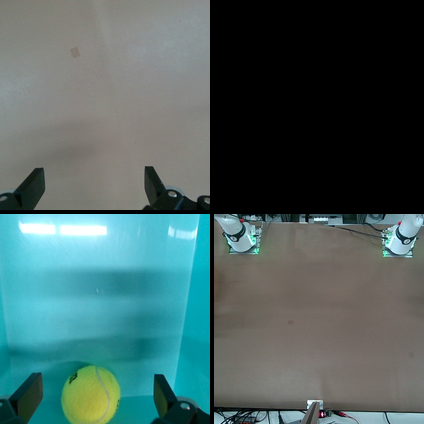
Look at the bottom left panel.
Aiming the tool tip at the ball near (91, 395) without moving forward requires 10 millimetres to the left and 32 millimetres down.
Ignoring sideways offset, the ball near (91, 395) is ahead of the fingertips along the approach axis by 27 millimetres.
